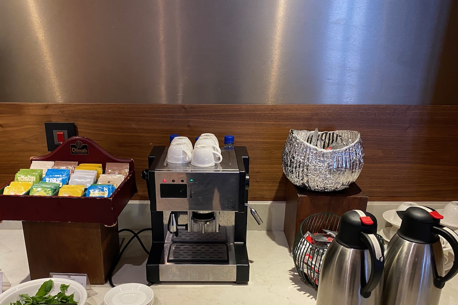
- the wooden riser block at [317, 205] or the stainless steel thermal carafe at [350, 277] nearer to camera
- the stainless steel thermal carafe
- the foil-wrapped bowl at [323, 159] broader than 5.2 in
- yes
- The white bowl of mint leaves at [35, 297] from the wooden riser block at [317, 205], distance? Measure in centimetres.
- ~79.5 cm
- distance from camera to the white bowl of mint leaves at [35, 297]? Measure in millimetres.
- ~1396 mm
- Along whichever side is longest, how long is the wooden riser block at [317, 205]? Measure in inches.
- ~9.4 in
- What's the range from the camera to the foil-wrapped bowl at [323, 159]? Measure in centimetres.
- ~157.3 cm
